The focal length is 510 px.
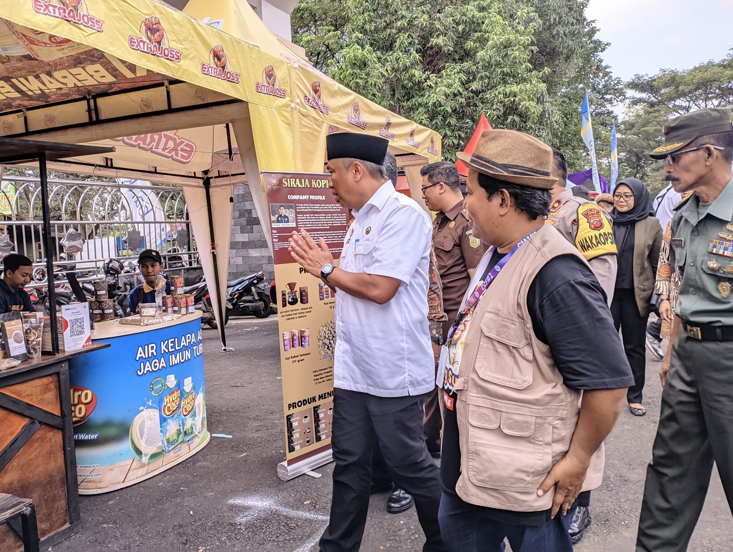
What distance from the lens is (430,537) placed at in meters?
2.30

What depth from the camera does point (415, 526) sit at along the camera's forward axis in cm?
292

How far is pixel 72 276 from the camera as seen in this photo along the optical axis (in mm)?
4320

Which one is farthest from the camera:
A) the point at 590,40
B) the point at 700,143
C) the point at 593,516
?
the point at 590,40

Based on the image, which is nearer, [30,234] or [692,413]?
[692,413]

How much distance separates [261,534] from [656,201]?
23.0ft

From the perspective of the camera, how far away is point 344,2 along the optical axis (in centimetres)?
1215

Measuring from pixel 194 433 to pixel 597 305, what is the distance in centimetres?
351

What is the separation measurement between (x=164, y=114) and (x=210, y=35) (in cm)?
124

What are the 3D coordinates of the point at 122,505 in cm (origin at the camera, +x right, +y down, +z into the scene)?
(-155, 145, 325)

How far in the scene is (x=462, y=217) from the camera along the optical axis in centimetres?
351

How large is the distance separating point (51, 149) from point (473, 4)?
10.5 metres

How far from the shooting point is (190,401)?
3.95m

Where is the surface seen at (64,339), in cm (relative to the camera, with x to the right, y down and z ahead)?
(-178, 38, 302)

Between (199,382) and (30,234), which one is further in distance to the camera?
(30,234)

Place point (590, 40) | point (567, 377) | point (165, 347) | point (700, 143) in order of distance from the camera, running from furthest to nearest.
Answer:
point (590, 40), point (165, 347), point (700, 143), point (567, 377)

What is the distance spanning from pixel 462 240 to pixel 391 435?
1.62m

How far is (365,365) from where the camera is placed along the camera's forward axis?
2316 millimetres

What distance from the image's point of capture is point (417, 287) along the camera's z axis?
2389mm

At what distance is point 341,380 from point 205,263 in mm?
5102

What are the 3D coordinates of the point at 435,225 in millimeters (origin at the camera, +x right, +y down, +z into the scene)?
(508, -371, 3777)

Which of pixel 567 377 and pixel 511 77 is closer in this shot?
pixel 567 377

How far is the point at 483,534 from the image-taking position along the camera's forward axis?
163 cm
